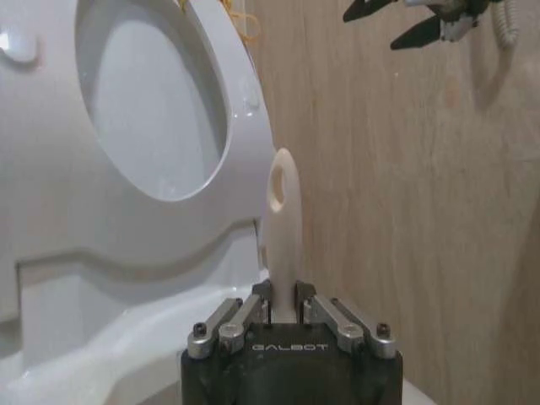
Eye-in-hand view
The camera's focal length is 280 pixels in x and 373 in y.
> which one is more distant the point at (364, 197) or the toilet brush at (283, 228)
The point at (364, 197).
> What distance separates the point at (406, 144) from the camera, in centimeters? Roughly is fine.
Around 64 cm.
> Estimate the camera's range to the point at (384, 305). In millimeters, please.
Around 689 mm.
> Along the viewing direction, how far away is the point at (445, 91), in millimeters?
Around 576 mm.
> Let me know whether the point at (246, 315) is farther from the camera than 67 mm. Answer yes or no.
Yes.
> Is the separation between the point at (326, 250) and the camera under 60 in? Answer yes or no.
Yes.
